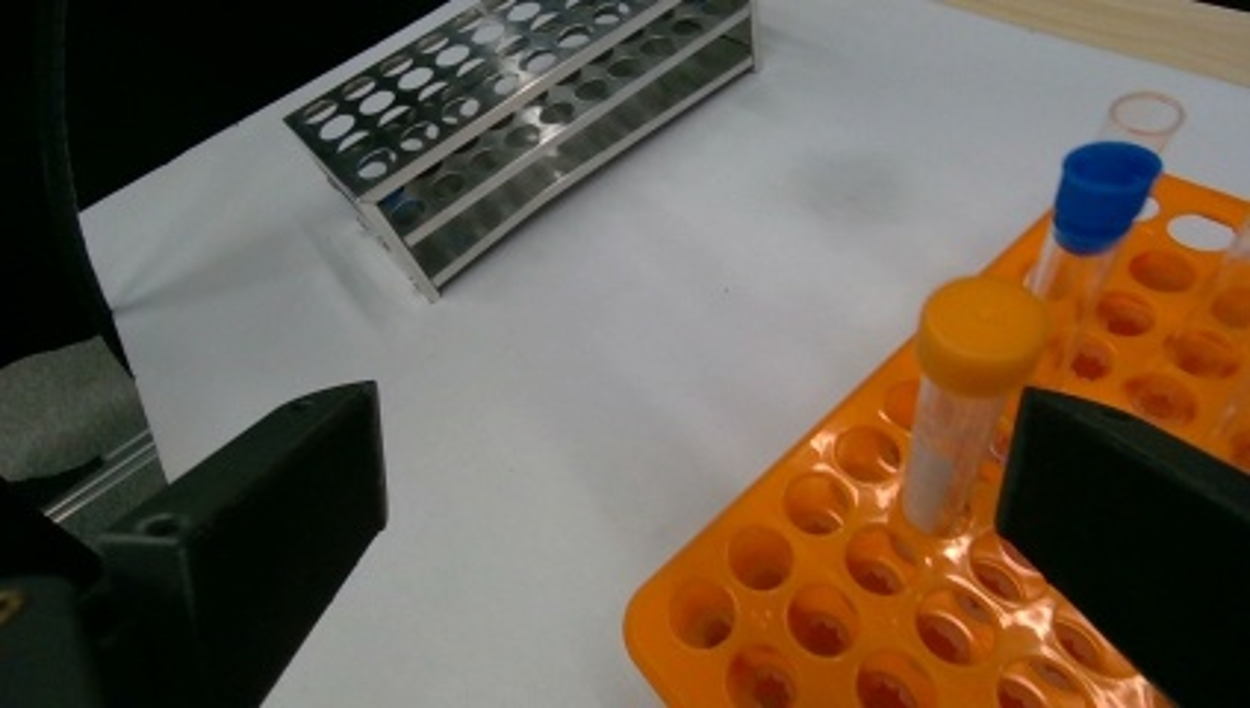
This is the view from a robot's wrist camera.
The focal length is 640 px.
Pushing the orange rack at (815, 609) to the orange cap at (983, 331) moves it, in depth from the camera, closer
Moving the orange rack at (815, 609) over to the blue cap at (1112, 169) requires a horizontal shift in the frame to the right.
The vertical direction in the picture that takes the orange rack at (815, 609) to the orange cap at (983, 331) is up.
